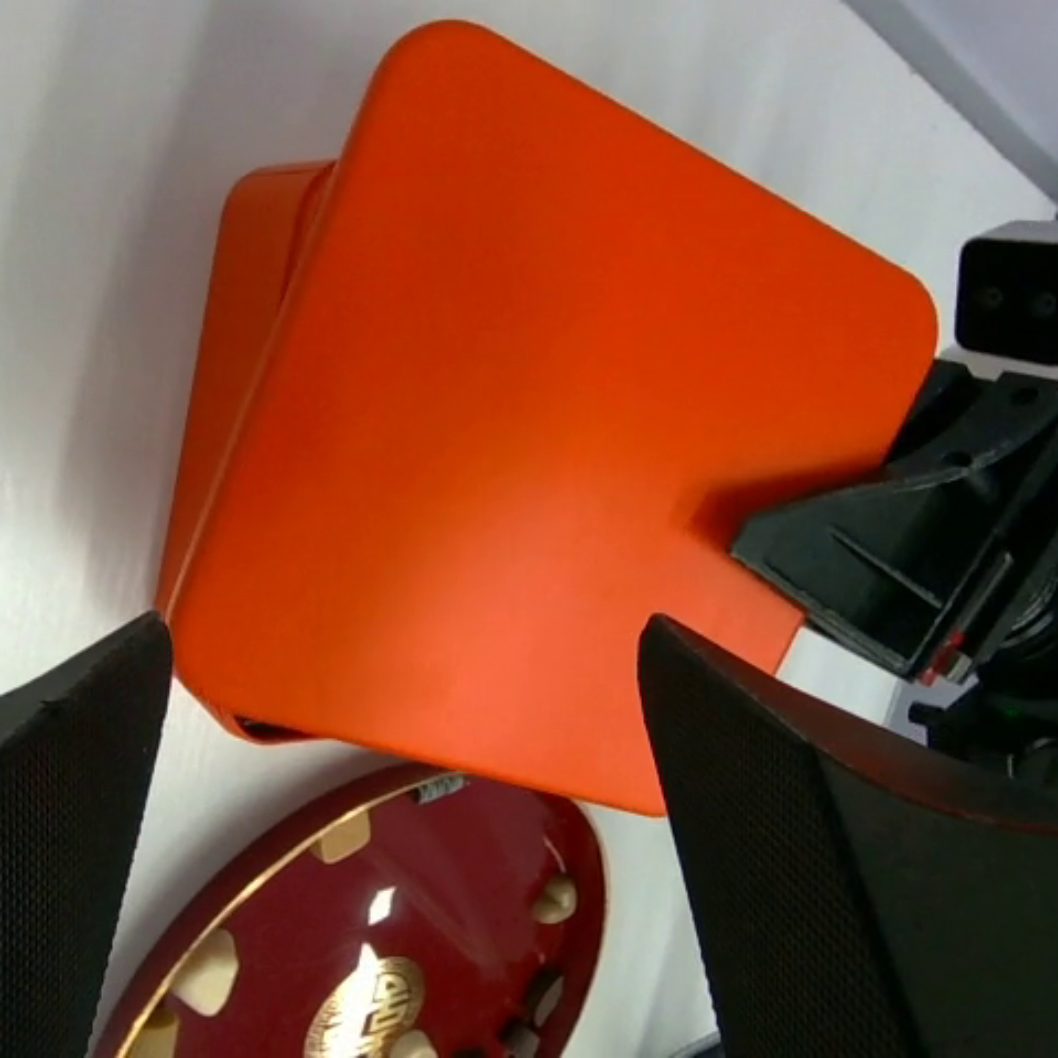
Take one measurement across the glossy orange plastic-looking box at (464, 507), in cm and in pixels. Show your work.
Actual size ≈ 17.7 cm
Edge pixels: (348, 739), (656, 129)
Size in the image = sqrt((656 - 348)^2 + (739 - 129)^2) = 683 px
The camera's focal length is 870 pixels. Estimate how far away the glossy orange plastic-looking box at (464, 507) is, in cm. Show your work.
Depth = focal length * actual size / size in the image = 870 * 17.7 / 683 = 22.5 cm
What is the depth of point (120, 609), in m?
0.298
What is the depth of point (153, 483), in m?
0.294
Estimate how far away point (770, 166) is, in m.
0.448
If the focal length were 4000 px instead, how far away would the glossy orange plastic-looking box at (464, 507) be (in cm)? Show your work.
Depth = focal length * actual size / size in the image = 4000 * 17.7 / 683 = 103.7 cm
